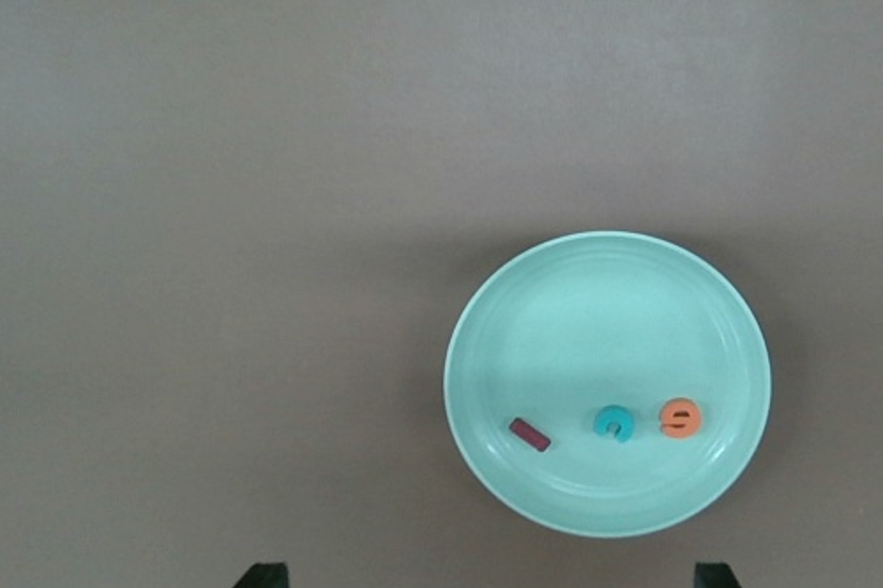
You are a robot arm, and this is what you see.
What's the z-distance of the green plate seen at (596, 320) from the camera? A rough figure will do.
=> 43 cm.
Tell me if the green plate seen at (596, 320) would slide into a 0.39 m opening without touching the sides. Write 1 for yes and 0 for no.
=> 1
